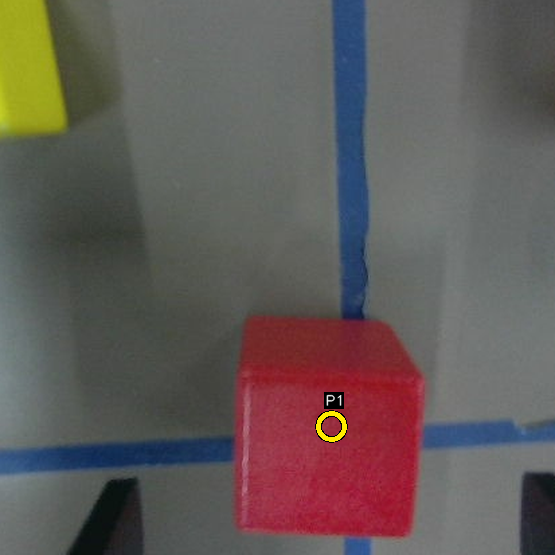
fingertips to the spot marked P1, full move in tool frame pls right 0.1 cm; up 1.6 cm; forward 0.4 cm
